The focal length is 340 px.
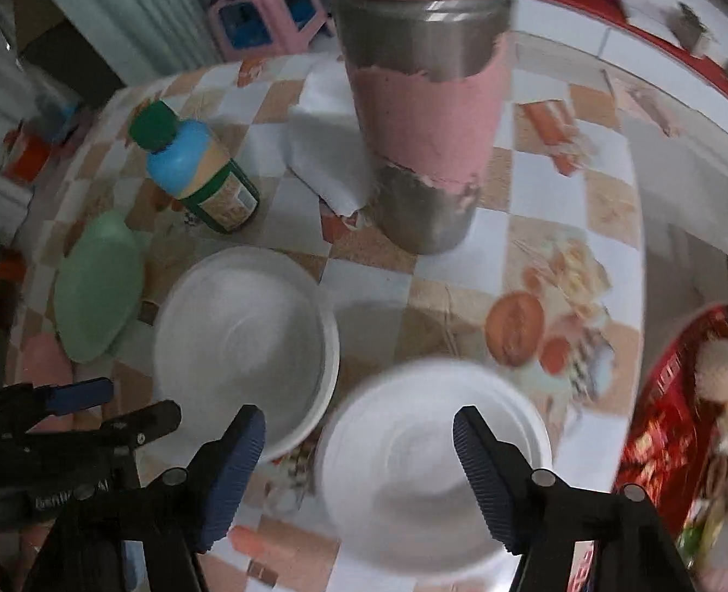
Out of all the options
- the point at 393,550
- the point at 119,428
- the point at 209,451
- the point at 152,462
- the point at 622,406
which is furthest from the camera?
the point at 152,462

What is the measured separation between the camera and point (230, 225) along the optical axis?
244 millimetres

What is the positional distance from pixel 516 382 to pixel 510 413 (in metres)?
0.044

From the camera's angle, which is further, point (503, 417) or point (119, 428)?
point (503, 417)

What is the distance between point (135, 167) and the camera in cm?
31.1

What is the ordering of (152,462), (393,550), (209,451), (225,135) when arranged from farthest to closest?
(225,135)
(152,462)
(393,550)
(209,451)

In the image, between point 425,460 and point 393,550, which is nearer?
point 393,550

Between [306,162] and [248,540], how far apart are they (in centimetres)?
29.3

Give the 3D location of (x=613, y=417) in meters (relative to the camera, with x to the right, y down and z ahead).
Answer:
(0.173, 0.079, 0.173)

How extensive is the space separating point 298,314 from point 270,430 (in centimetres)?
8.1

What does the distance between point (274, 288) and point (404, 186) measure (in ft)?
0.349

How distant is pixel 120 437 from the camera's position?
0.103 m

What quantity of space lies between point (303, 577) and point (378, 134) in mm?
283

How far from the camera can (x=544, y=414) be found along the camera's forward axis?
18.2 cm

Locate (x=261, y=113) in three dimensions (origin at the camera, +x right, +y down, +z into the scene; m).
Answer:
(-0.102, -0.187, 0.294)

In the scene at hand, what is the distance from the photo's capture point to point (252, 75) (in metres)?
0.316

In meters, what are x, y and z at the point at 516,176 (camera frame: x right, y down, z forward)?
(0.120, -0.096, 0.234)

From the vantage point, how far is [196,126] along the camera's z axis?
175 mm

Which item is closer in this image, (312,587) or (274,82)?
(312,587)

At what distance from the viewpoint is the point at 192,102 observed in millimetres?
323

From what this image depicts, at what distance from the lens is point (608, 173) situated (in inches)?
8.63

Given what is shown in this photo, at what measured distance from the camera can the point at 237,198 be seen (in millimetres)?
228

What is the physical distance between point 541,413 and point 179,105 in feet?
1.606
